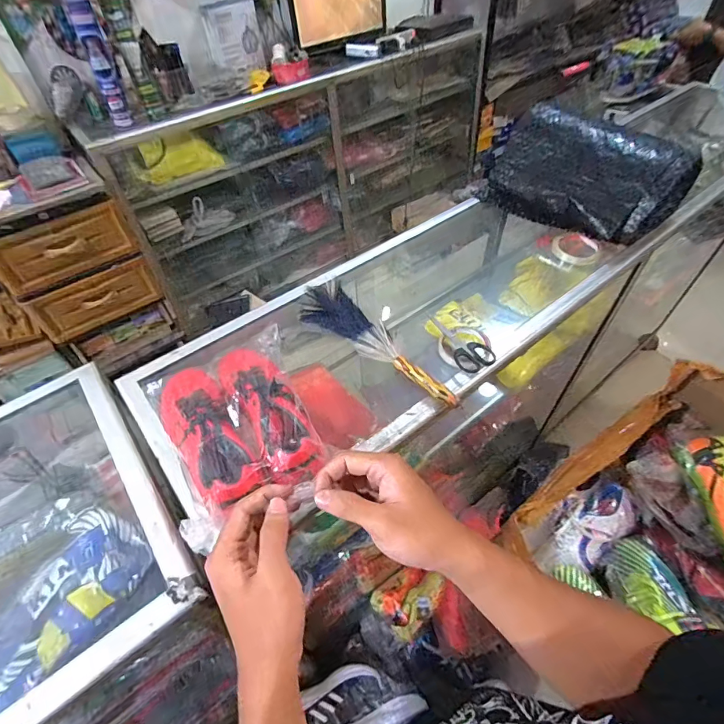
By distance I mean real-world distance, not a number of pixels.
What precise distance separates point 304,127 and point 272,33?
0.421 metres

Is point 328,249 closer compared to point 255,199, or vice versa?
point 255,199

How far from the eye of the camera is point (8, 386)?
1.451 metres

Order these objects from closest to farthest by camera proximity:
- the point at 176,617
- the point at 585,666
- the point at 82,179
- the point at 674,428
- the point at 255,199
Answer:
1. the point at 585,666
2. the point at 176,617
3. the point at 674,428
4. the point at 82,179
5. the point at 255,199

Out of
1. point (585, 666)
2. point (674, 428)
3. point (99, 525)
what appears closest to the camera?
point (585, 666)

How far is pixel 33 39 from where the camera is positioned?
53.66 inches

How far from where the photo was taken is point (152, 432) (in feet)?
1.989

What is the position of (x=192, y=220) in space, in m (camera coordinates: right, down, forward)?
(-0.711, -0.590, 1.741)

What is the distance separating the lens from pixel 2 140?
1345 mm

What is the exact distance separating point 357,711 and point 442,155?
2586 mm

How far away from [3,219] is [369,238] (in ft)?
5.648

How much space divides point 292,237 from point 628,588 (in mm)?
1854

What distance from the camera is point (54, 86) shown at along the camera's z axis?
1.445 metres

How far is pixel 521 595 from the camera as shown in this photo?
0.358 metres

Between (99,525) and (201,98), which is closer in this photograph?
(99,525)

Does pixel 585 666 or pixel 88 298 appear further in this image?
pixel 88 298

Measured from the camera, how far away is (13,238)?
126.4 cm

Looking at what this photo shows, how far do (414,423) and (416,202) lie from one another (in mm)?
1934

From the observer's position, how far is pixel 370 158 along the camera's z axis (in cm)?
216.6

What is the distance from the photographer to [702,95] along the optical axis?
5.515ft

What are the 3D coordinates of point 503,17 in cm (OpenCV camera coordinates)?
(68.1, -166.6, 200.9)

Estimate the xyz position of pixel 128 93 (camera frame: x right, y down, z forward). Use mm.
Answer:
(-783, -902, 1398)

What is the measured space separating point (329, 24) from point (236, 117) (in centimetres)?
60.4
